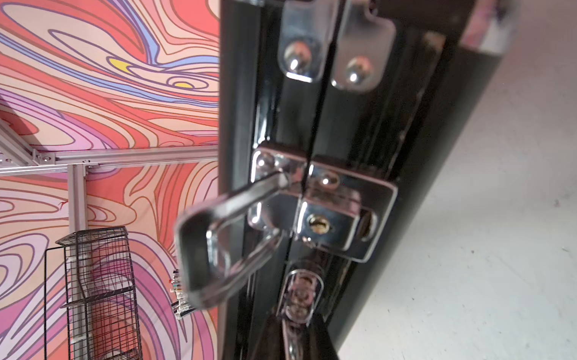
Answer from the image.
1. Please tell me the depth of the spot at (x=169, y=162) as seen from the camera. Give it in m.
0.744
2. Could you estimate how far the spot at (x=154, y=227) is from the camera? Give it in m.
0.678
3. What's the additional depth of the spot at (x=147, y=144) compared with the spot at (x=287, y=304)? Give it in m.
0.607
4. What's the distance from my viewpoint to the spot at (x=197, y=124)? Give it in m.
0.663
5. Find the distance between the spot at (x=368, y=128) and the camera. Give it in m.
0.065
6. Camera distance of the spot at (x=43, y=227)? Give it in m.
0.587
